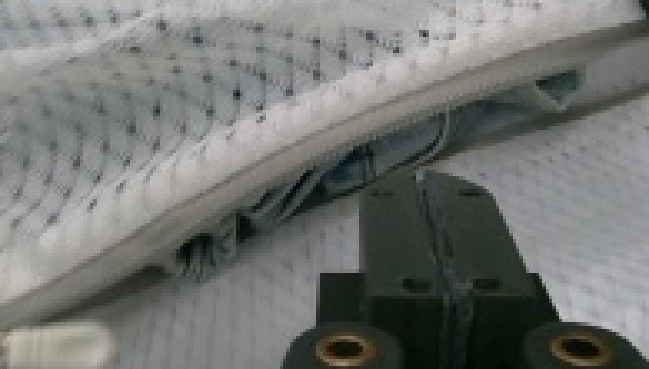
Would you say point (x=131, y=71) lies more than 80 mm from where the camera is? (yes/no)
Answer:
yes
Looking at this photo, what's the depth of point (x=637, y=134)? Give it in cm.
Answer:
22 cm
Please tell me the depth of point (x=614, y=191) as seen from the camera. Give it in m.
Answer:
0.21 m
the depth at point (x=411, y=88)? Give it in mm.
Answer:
170 mm
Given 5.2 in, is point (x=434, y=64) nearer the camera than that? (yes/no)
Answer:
no
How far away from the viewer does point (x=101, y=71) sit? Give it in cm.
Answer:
17 cm
